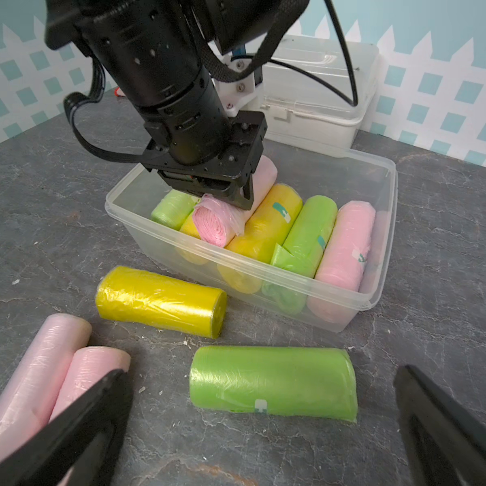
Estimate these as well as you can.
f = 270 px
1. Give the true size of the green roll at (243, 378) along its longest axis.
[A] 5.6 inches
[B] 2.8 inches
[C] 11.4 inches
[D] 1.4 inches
[A] 5.6 inches
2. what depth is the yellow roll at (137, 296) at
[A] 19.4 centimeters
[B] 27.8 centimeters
[B] 27.8 centimeters
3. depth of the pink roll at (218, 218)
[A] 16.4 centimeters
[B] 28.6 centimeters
[B] 28.6 centimeters
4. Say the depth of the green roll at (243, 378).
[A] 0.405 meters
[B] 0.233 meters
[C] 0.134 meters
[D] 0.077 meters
[B] 0.233 meters
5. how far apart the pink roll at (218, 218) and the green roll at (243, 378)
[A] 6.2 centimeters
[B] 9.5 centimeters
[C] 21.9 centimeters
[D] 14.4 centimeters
[D] 14.4 centimeters
